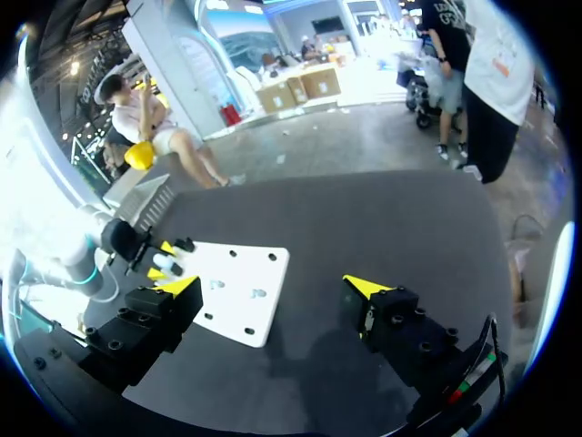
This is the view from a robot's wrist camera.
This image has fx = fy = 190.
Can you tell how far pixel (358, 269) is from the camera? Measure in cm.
It's about 24 cm away.
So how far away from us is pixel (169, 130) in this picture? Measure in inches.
Estimated at 42 in.
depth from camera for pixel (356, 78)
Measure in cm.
Close to 257 cm.
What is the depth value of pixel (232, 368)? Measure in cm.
It's roughly 20 cm from the lens.
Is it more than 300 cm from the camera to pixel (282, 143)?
No.
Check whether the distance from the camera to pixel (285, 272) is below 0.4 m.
Yes.
